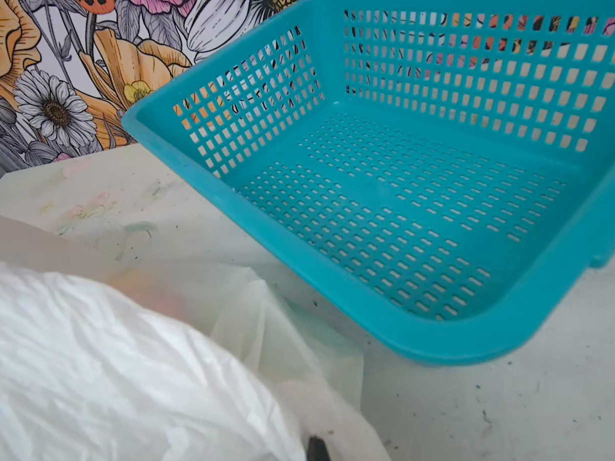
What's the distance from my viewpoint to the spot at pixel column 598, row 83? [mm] 235 mm
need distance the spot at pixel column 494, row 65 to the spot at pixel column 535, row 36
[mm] 32 mm
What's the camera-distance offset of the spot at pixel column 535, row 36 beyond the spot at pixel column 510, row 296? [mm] 152 mm
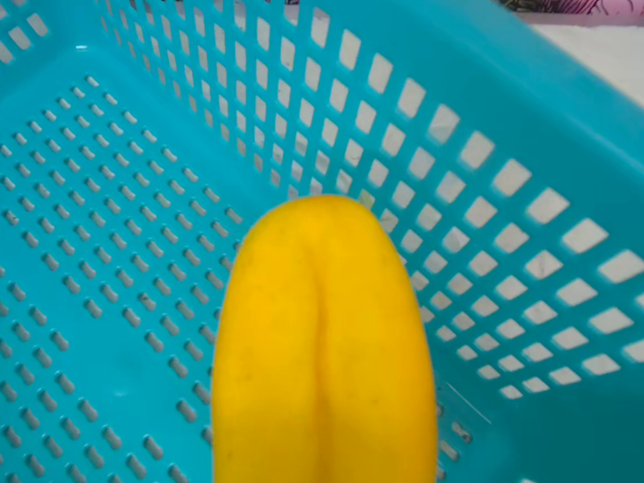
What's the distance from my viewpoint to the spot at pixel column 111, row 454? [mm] 143 mm
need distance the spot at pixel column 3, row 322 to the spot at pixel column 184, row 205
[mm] 91 mm
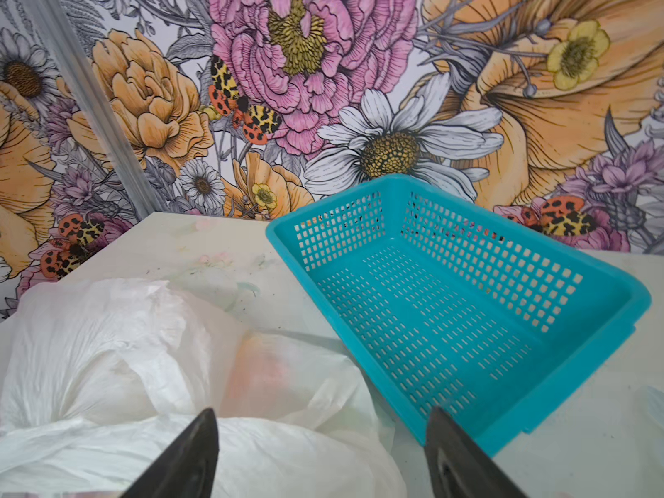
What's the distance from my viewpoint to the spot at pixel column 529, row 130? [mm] 426 mm
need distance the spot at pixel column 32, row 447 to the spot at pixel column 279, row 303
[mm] 301 mm
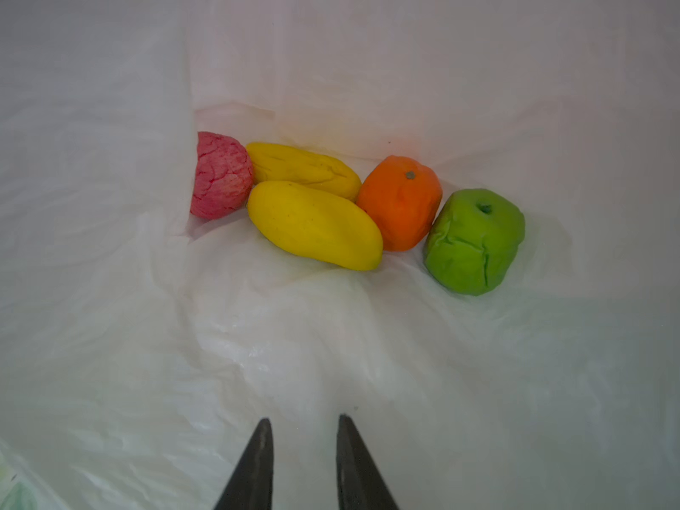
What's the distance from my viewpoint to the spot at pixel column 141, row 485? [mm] 139 mm
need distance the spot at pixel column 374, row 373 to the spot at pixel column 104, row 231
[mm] 258 mm
